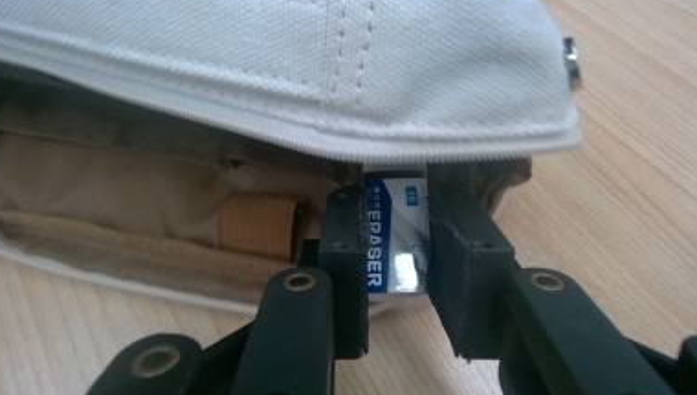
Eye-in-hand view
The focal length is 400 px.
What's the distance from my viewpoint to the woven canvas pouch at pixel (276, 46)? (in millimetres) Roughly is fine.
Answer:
76
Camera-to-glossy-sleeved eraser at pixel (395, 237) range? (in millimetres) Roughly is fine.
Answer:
93
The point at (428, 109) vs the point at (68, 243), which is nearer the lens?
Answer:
point at (428, 109)
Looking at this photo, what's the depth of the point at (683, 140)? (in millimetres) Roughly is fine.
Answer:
147
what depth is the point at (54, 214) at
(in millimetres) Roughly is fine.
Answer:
151
